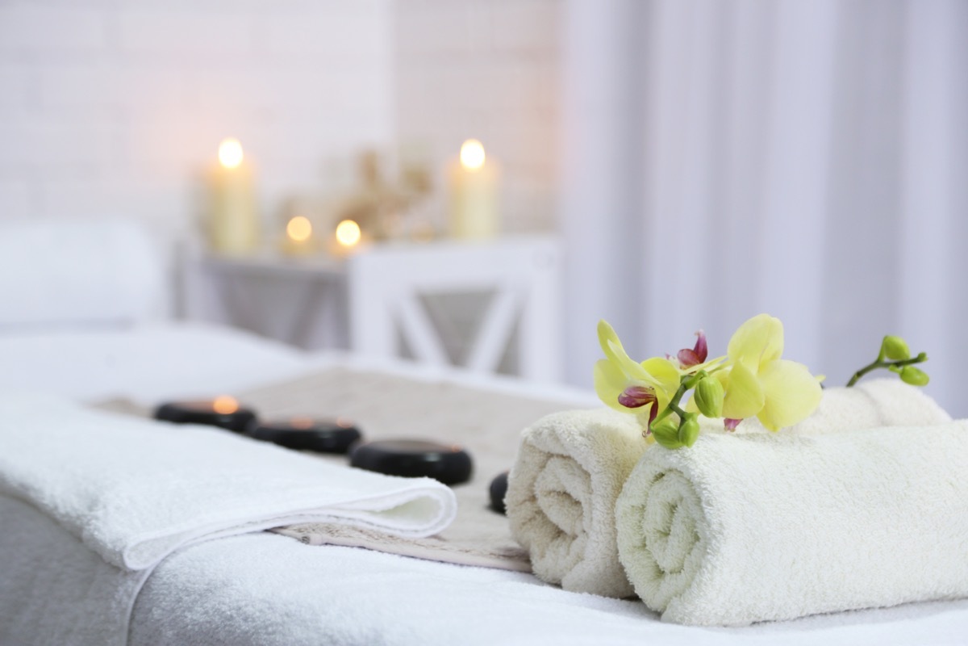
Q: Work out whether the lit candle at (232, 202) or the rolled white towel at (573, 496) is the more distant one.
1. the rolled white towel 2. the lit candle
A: 2
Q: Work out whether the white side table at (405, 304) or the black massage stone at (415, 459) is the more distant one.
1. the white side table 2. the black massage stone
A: 1
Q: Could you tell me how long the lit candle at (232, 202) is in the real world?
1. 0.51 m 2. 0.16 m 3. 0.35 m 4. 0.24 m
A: 2
